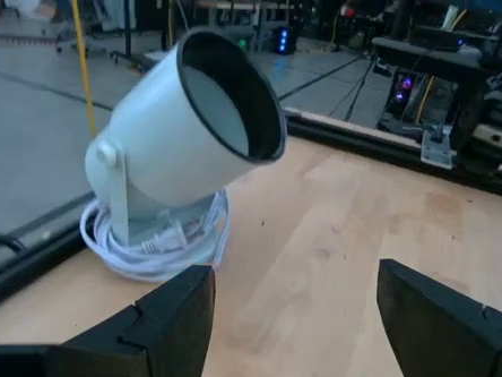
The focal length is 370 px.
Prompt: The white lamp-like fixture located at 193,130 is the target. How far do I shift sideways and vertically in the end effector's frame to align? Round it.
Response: 5 centimetres to the left, 2 centimetres up

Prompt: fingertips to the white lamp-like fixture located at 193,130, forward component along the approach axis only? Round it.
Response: 14 centimetres

